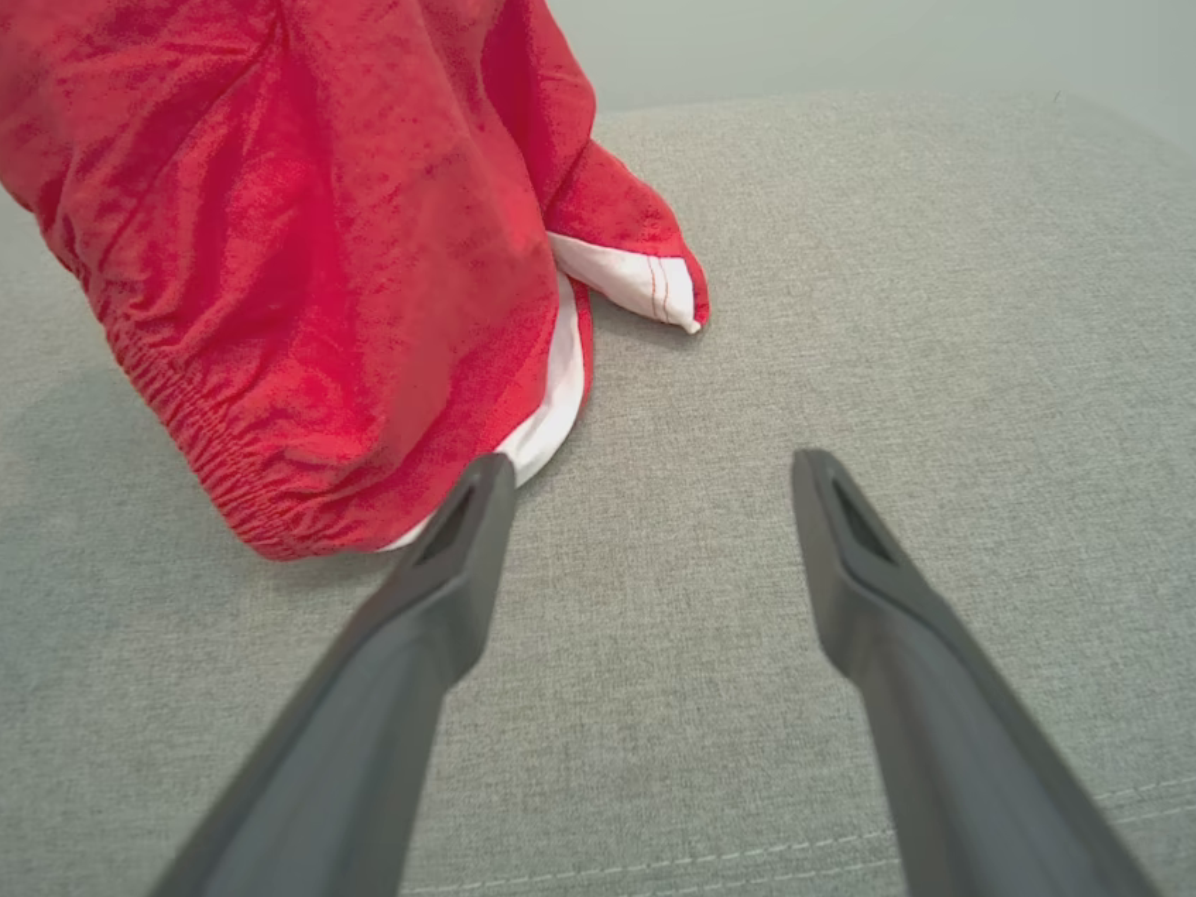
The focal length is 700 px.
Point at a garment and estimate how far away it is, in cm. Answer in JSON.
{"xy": [304, 165], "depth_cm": 19.5}
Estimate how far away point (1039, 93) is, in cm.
48.4
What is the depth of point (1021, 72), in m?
0.786
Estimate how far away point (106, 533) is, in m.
0.249
